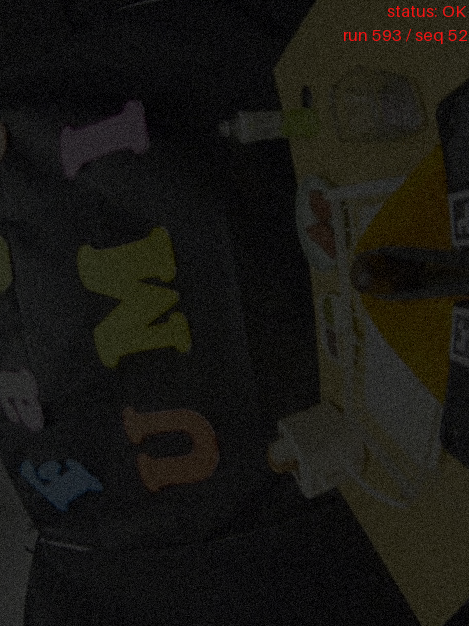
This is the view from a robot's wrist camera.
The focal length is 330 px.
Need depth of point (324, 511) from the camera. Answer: about 0.998 m
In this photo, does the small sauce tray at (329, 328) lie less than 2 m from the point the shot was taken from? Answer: yep
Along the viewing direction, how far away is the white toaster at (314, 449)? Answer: about 0.616 m
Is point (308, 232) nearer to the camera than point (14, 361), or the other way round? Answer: point (308, 232)
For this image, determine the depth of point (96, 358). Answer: about 0.879 m
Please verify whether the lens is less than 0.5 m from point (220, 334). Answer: nope
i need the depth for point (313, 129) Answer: about 0.553 m
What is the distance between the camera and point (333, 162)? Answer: about 0.530 m
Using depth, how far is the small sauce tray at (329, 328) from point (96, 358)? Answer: about 0.729 m
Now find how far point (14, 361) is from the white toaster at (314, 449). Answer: about 1.029 m
